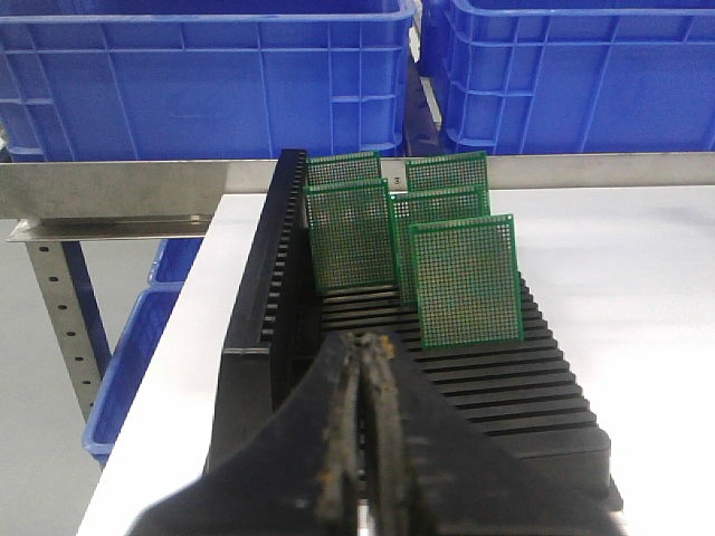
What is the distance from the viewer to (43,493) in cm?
93.7

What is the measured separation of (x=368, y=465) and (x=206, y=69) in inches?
19.03

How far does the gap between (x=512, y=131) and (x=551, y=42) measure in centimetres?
9.3

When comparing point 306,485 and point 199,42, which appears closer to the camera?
point 306,485

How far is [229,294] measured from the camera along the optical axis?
1.392ft

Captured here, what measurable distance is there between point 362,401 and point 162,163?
1.682ft

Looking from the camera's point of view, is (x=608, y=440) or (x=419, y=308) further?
(x=419, y=308)

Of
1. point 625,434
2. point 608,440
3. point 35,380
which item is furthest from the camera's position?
point 35,380

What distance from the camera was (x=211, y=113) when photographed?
1.788ft

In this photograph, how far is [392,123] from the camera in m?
0.564

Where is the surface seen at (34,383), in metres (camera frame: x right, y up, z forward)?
(-0.661, -0.286, 1.127)

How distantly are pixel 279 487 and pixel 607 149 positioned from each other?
23.94 inches

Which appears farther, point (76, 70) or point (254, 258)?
point (76, 70)

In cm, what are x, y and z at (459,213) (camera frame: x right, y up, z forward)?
(6.7, 1.9, 36.2)

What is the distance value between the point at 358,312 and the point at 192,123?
0.302m

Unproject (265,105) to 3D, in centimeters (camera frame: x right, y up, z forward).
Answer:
(-9.1, 13.5, 54.0)

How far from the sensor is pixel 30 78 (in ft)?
1.694

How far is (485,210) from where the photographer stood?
361 millimetres

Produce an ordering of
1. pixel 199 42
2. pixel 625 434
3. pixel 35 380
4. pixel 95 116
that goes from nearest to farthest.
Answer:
1. pixel 625 434
2. pixel 199 42
3. pixel 95 116
4. pixel 35 380

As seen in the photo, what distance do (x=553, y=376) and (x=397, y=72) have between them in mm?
339

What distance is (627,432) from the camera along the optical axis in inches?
12.00

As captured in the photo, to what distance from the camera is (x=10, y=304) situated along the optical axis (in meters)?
1.363

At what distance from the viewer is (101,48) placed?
0.501 metres
